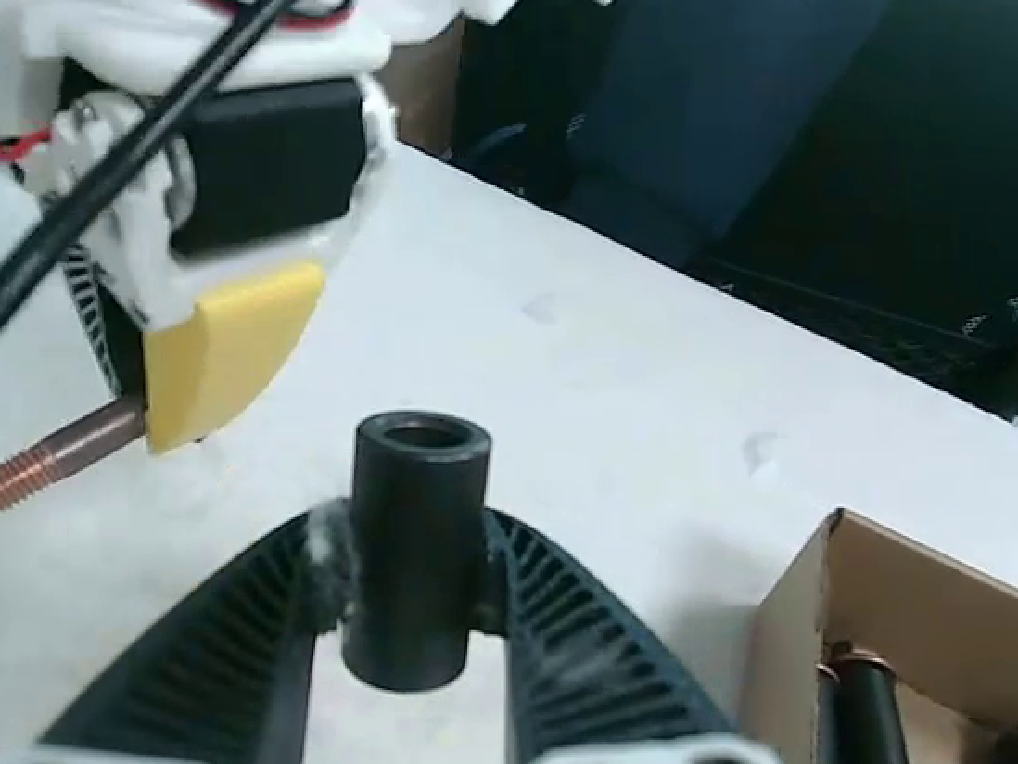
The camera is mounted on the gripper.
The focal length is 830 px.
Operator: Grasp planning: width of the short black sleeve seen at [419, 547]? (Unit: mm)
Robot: 20
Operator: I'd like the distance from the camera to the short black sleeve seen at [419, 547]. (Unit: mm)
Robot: 117
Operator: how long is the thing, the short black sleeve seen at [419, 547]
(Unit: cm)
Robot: 4.2
